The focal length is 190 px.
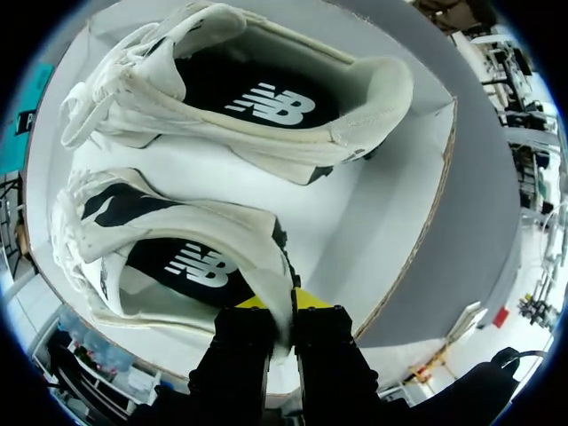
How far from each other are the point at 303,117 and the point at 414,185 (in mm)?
90

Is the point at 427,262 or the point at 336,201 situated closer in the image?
the point at 336,201

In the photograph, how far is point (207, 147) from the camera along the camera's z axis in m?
0.153

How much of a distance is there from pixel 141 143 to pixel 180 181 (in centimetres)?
6.3

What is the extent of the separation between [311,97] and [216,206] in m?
0.119

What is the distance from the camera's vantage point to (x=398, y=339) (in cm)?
28.3

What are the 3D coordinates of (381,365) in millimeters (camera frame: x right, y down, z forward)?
(238, 363, 308)

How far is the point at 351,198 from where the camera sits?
17.9cm

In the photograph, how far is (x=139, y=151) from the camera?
14.1 cm

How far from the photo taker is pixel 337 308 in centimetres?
8.3

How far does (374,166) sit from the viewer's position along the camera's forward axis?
15.9 cm

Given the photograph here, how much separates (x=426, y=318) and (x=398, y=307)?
0.487ft

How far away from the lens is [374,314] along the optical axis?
101mm

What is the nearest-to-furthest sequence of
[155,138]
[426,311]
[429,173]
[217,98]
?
[429,173] → [217,98] → [155,138] → [426,311]

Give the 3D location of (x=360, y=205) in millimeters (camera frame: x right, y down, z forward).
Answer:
(72, -12, 166)

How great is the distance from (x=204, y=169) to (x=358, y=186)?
5.87 inches

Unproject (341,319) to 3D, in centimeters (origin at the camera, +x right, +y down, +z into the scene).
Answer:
(2.6, 4.8, 7.6)

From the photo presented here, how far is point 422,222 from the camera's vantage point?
0.289 feet

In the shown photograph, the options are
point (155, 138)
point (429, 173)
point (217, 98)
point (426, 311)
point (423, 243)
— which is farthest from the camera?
point (426, 311)

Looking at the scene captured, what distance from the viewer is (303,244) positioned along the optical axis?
0.605 feet

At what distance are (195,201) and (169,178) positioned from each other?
0.037 m

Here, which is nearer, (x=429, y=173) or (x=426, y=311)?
(x=429, y=173)

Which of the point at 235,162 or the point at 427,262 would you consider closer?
the point at 235,162
